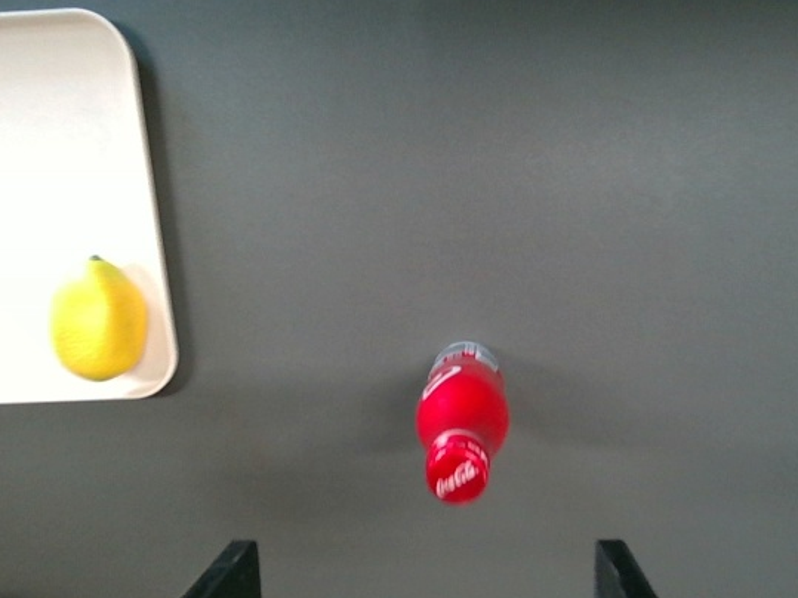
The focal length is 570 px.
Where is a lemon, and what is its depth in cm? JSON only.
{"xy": [98, 318], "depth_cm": 37.7}
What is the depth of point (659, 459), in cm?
42.9
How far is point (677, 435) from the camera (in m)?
0.425
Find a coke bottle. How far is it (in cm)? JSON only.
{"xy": [461, 421], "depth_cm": 27.0}
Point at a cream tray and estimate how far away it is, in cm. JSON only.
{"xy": [65, 145], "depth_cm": 39.4}
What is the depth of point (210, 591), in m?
0.114
